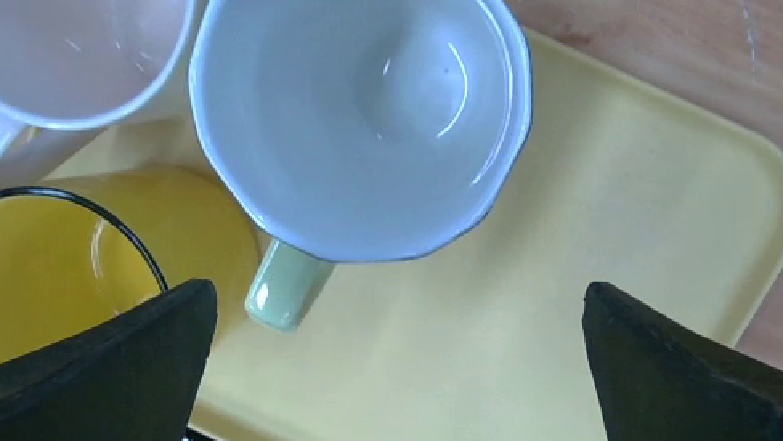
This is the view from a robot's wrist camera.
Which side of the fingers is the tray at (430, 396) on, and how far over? 10 mm right
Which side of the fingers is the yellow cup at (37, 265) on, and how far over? 143 mm left
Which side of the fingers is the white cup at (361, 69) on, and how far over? 18 mm left
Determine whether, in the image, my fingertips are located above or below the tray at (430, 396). above
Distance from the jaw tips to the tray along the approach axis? 39 mm
